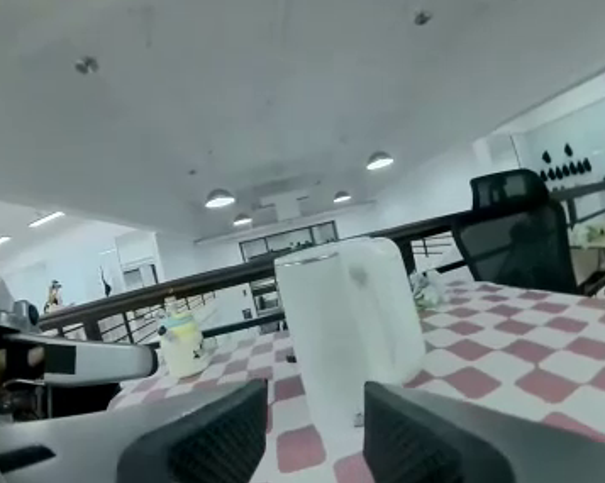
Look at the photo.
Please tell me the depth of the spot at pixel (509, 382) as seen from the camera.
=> 0.28 m.
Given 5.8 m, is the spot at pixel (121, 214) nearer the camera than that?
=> Yes.
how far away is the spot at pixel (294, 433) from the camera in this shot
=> 0.31 m.
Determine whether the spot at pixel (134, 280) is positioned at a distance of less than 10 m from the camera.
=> Yes.
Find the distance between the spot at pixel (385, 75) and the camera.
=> 3.58 m.
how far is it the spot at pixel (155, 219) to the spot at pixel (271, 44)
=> 3.82 m.
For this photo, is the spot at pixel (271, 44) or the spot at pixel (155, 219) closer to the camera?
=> The spot at pixel (271, 44).
